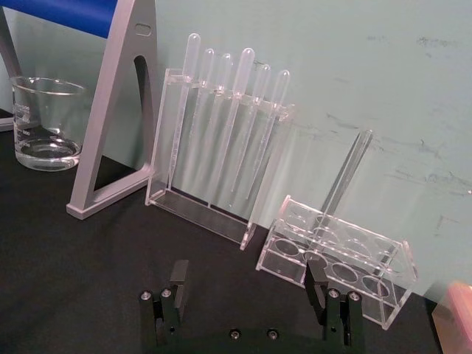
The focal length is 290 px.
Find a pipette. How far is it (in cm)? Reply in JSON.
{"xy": [279, 91], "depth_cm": 32.3}
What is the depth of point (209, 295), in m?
0.293
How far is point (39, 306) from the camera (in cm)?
23.8
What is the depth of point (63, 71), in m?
0.497
